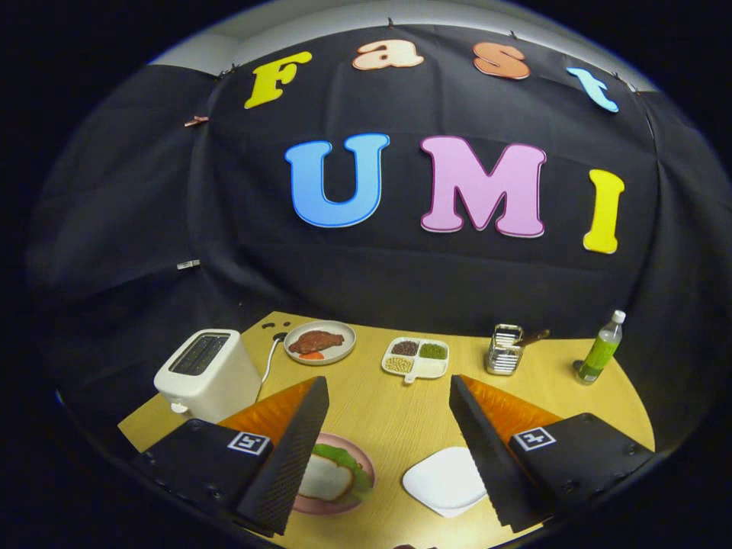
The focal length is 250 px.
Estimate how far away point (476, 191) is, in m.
0.592
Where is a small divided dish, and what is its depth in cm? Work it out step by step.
Position in the image: (402, 363)
Opposite edges: (383, 356), (448, 365)
Size in pixels = sqrt((448 - 383)^2 + (365 - 356)^2) = 66 px
Actual size: about 15.7 cm
Depth = focal length * actual size / size in pixels = 250 * 15.7 / 66 = 59.5 cm
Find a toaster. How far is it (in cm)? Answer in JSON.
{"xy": [206, 380], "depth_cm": 27.8}
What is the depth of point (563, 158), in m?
0.498
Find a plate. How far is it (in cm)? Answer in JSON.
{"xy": [335, 353], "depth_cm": 61.7}
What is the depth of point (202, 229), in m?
0.823
